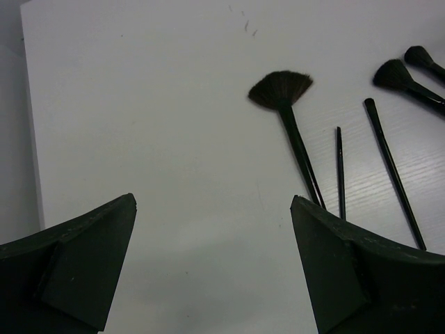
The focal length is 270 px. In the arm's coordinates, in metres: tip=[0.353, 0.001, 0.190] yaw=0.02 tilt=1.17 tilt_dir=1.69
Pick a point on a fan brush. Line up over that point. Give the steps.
Fan brush: pixel (282, 90)
Spot straight below the gripper: (252, 225)
Offset right in the picture ≈ 0.044 m
Offset up in the picture ≈ 0.163 m
Picture right, in the arm's axes = (cos(yaw), sin(yaw)) = (cos(0.02), sin(0.02)) = (1.000, 0.020)
Picture up, in the arm's axes = (-sin(yaw), cos(yaw)) = (-0.020, 1.000)
Move = offset right * picture right + offset up * picture up = 0.044 * (1.000, 0.020) + 0.163 * (-0.020, 1.000) = (0.041, 0.164) m
Target = tip + move = (0.353, 0.001) + (0.041, 0.164) = (0.394, 0.165) m
Distance to move = sqrt(0.041^2 + 0.164^2) = 0.169 m
Lined up to begin with (within 0.02 m)? 0.169 >= 0.02, so no
